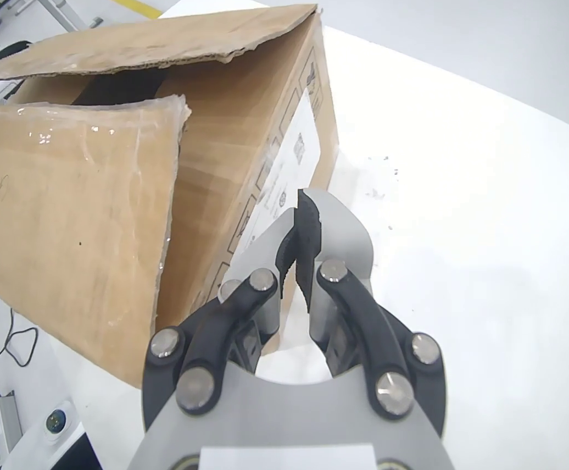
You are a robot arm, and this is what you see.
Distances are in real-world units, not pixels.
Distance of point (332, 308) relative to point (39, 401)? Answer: ~1496 mm
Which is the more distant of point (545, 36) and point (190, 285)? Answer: point (545, 36)
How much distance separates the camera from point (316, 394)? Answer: ~60 mm
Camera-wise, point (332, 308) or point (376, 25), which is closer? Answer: point (332, 308)
